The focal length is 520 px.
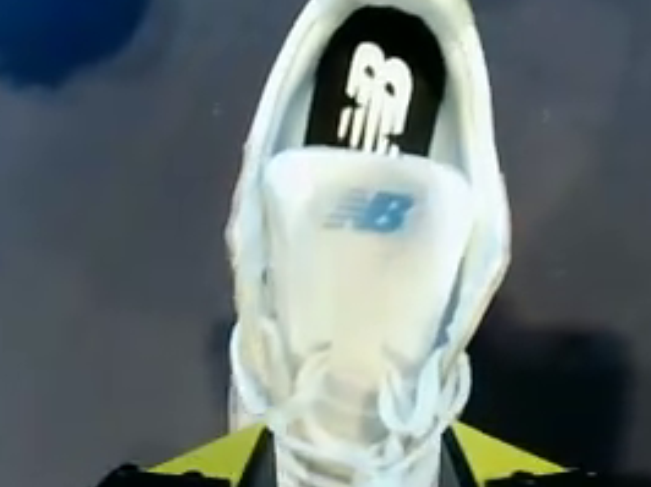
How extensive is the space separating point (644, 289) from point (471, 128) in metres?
0.157

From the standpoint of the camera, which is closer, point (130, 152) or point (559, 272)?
point (559, 272)

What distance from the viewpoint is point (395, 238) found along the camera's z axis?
0.160 metres

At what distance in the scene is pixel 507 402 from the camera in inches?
9.93

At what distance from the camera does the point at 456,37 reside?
174mm

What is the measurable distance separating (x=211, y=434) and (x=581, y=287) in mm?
216

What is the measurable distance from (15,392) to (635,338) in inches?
14.79

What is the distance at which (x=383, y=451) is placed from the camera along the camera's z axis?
16.6 cm

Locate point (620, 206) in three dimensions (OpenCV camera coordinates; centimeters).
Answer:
(16.3, -2.0, 25.3)

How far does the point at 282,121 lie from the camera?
19.5 centimetres

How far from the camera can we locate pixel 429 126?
0.226m

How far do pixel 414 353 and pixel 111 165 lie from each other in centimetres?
21.5

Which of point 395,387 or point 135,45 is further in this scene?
point 135,45

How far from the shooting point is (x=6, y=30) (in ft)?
1.006

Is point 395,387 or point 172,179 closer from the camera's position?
point 395,387

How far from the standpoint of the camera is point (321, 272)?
16.6 centimetres

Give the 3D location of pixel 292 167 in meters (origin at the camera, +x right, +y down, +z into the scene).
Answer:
(-0.011, -0.025, 0.168)

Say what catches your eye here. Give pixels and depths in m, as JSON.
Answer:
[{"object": "shoe", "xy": [365, 294], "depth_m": 0.163}]
